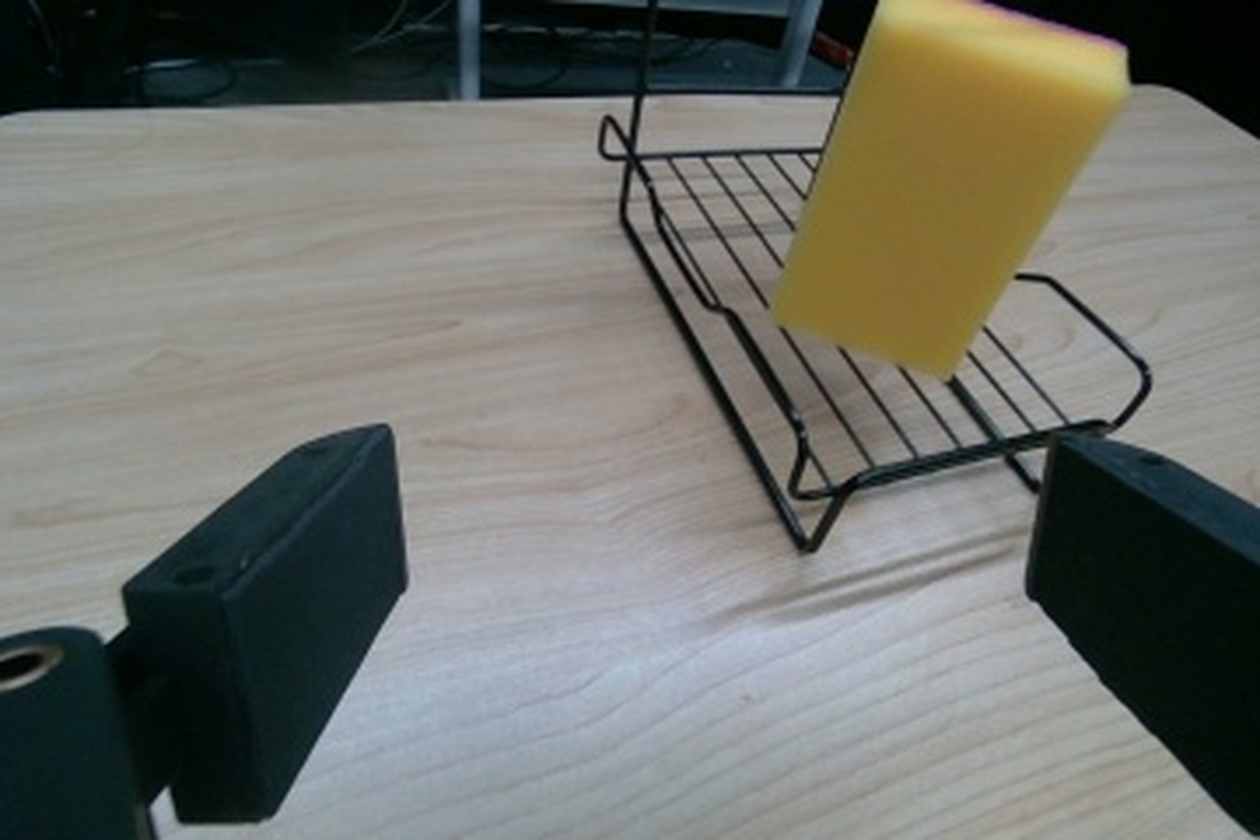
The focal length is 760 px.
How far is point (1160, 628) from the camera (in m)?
0.075
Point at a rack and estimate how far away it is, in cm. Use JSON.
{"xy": [848, 425], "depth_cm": 29.9}
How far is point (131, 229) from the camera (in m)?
0.306
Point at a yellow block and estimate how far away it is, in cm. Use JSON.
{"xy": [988, 92], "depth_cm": 20.2}
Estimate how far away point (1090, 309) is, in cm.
38.3
